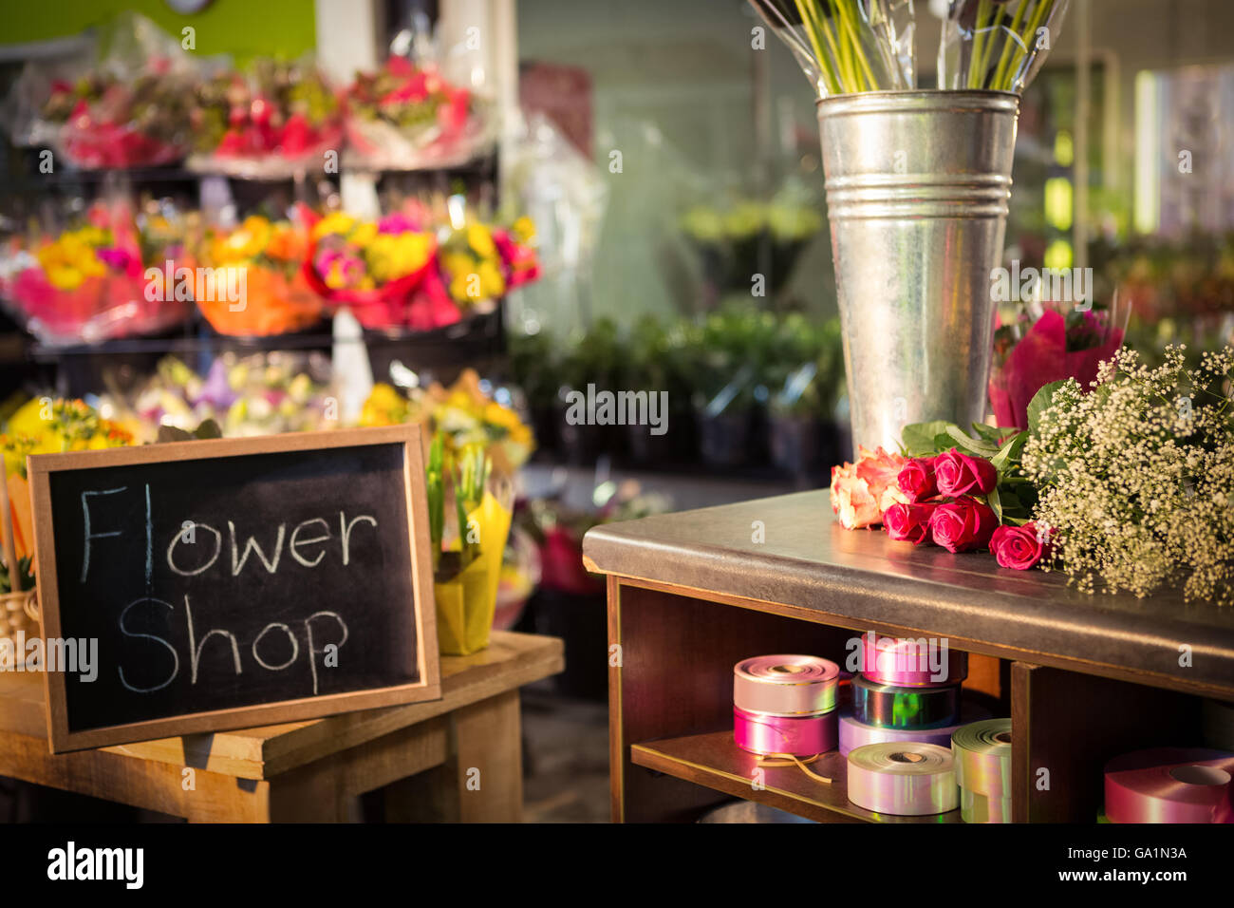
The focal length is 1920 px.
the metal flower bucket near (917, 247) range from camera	190.3 cm
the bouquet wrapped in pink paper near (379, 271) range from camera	332.0 cm
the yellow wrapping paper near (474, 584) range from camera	217.9 cm
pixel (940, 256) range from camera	190.2 cm
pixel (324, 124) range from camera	368.0 cm
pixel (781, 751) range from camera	188.7 cm
